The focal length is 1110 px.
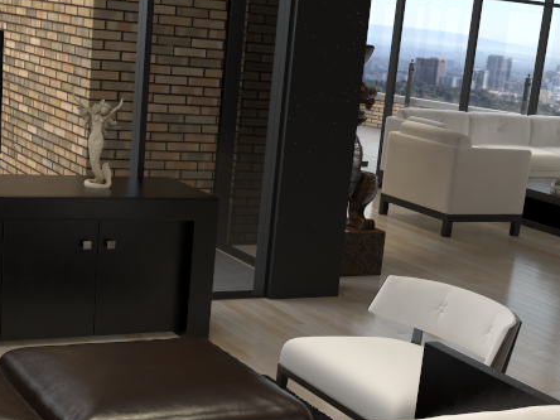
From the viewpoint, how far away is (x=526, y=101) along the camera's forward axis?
1265 centimetres

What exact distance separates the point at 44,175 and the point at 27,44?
67cm

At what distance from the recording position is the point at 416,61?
11824mm

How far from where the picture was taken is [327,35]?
6507 mm

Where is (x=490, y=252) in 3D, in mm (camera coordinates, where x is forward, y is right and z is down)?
(8807, 1662, 341)

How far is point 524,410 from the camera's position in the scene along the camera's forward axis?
2617mm

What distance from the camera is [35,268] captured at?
208 inches

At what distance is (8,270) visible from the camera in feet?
17.1

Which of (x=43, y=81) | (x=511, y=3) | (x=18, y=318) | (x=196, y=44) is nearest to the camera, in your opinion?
(x=18, y=318)

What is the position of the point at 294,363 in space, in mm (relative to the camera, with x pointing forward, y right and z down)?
(4290, 56, 597)

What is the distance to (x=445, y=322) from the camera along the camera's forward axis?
14.5 ft

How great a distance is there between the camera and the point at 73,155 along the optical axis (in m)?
6.01

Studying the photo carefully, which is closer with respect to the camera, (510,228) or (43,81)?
(43,81)

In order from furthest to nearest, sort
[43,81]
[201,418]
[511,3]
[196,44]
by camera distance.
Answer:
[511,3], [196,44], [43,81], [201,418]

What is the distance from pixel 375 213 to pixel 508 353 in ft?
19.9

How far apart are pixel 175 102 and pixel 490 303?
259cm

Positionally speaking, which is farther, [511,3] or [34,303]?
[511,3]

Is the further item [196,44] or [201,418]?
[196,44]

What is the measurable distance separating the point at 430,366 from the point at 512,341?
2.62ft

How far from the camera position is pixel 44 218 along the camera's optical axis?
16.9 feet

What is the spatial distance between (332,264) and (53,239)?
6.84 ft

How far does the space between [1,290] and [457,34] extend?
25.6 feet

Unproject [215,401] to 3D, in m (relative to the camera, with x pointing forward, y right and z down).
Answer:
(3.46, -0.20, 0.60)
